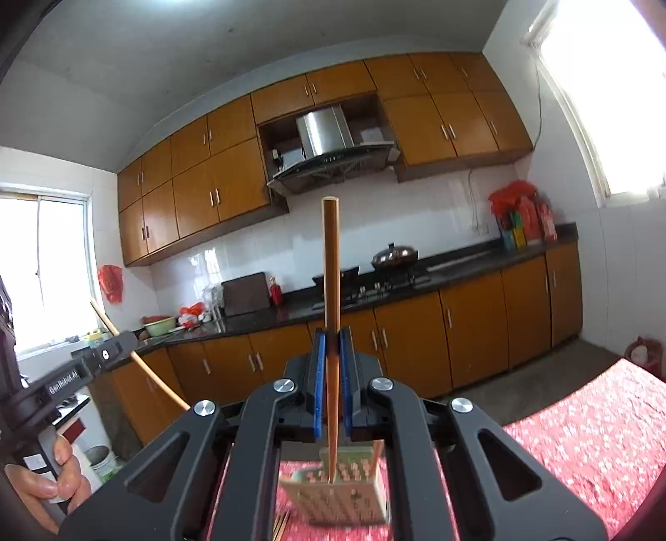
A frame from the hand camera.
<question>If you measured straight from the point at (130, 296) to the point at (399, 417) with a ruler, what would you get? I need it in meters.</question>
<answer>Estimated: 2.59 m.</answer>
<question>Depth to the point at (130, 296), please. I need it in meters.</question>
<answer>The point at (130, 296) sits about 1.83 m away.</answer>
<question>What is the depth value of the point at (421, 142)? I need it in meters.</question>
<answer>The point at (421, 142) sits about 1.45 m away.</answer>
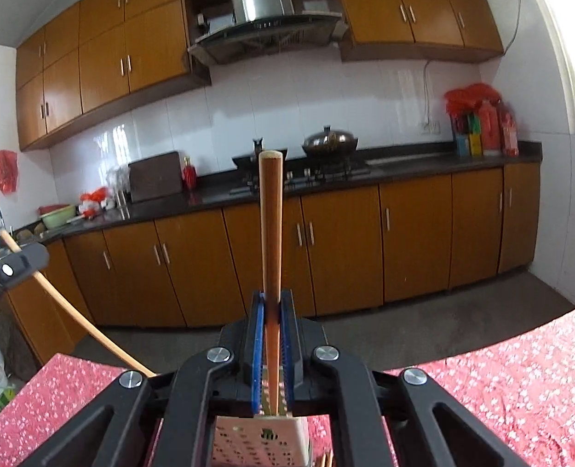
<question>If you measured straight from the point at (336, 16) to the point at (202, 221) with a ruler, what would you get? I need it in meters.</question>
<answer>Estimated: 1.26 m.</answer>
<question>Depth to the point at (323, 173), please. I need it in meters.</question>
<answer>The point at (323, 173) sits about 1.42 m away.</answer>
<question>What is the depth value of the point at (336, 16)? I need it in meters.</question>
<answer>The point at (336, 16) sits about 1.12 m away.</answer>
